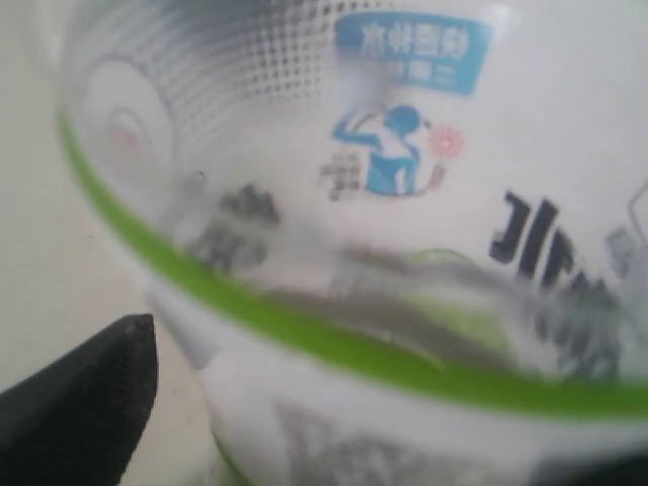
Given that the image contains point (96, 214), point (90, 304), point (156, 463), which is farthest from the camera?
point (96, 214)

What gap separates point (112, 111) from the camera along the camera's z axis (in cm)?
27.7

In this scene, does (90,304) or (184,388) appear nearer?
(184,388)

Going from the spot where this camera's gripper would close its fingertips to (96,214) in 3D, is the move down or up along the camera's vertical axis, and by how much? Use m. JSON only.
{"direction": "up", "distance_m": 0.035}

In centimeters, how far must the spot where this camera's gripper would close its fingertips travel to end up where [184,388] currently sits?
7.1

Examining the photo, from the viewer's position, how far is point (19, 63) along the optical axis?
309mm

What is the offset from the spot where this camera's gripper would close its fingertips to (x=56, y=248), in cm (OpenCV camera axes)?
(-11.0, -2.0, 8.6)

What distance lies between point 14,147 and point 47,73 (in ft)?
0.240

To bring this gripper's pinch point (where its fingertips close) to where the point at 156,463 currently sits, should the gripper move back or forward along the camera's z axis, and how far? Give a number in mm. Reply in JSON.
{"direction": "forward", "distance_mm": 30}

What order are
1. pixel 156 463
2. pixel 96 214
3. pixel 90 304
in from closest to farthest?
pixel 156 463, pixel 90 304, pixel 96 214

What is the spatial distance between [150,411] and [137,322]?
0.023 meters

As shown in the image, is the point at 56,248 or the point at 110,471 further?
the point at 56,248

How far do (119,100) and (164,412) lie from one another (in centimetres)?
19.0

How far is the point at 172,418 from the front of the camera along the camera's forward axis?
159 millimetres

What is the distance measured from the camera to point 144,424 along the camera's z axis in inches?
4.45

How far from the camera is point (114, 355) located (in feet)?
0.318

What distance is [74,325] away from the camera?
0.181 m

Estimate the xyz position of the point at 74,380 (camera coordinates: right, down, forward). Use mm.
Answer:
(-42, 27, 85)

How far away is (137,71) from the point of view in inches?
12.01

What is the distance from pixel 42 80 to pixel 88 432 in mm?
270

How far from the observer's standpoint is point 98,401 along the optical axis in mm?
91

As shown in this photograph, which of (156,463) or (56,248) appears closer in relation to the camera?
(156,463)

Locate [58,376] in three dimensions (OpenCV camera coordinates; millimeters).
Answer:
(-45, 27, 87)

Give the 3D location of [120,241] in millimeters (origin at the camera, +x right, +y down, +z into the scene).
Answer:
(-85, 9, 211)

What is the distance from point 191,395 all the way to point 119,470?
64 millimetres

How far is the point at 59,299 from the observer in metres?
0.189

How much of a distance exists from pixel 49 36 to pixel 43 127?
10.7 centimetres
